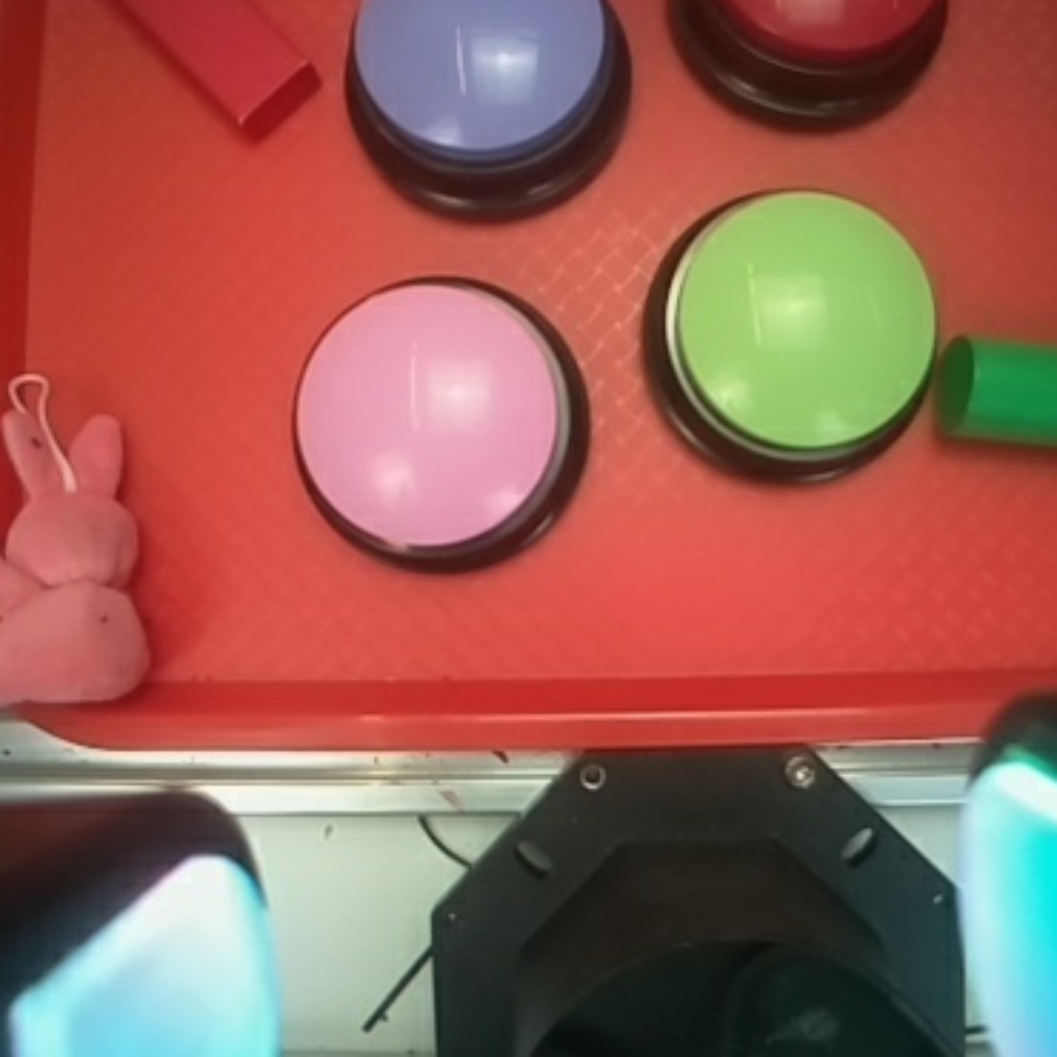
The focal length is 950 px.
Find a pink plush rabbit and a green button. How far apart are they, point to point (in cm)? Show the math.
Pink plush rabbit: at (61, 587), depth ≈ 26.1 cm
Green button: at (801, 324), depth ≈ 25.8 cm
Gap across the image ≈ 22.1 cm
Depth gap = 26.1 − 25.8 = 0.3 cm
Straight-line distance = √(gap across the image² + depth gap²) = √(22.1² + 0.3²) = 22.1 cm
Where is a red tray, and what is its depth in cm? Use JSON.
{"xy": [161, 241], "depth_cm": 29.2}
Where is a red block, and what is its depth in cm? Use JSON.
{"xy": [195, 12], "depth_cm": 28.6}
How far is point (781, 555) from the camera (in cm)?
28.8
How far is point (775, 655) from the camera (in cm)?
28.6
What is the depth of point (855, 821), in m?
0.267
